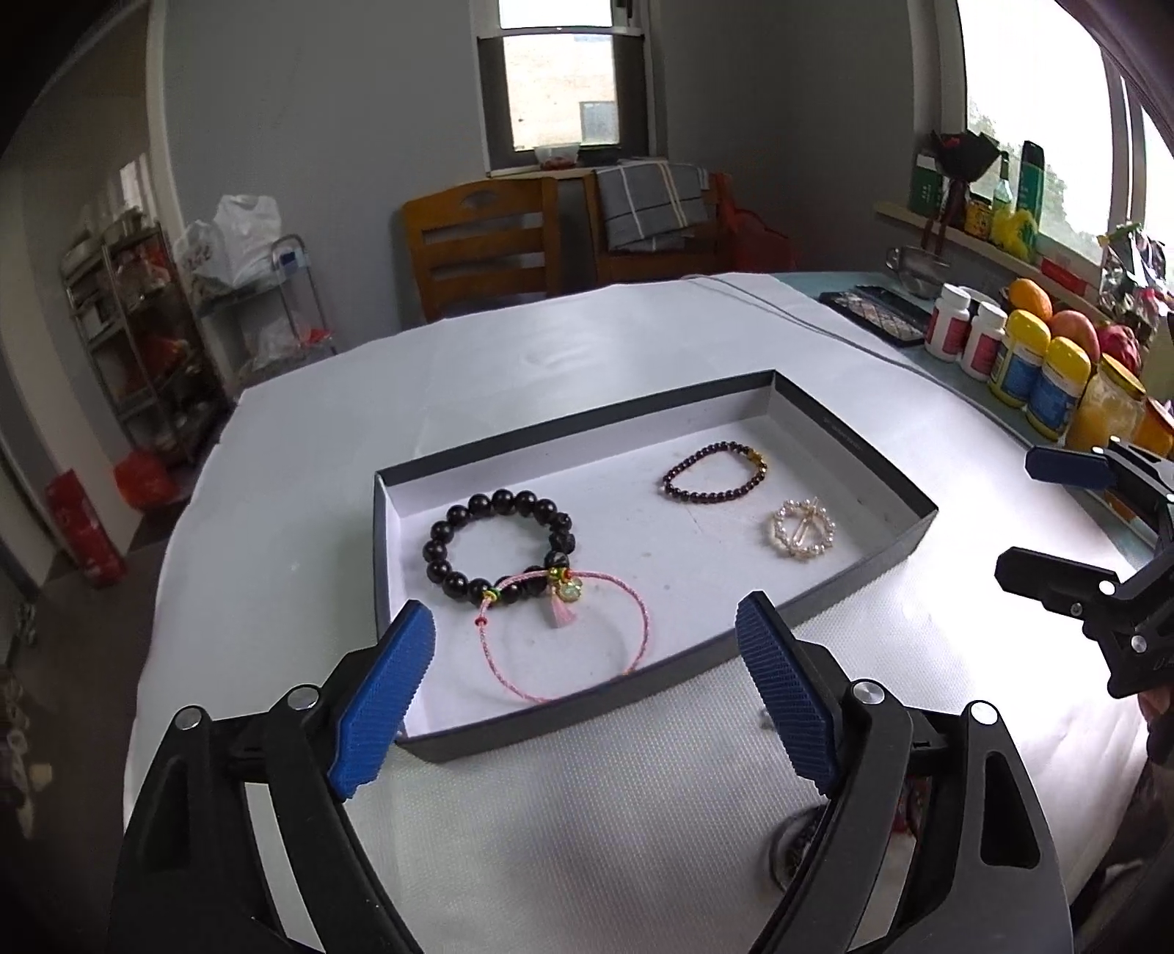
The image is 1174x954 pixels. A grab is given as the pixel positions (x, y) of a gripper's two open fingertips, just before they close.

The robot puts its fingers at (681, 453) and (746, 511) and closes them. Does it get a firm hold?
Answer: Yes

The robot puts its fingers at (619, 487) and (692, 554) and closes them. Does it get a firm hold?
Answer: No

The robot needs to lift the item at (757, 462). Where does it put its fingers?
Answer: [[680, 454], [755, 509]]

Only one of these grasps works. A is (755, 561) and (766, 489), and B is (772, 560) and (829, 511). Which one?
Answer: B

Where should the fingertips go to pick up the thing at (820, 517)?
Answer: [[748, 557], [835, 502]]

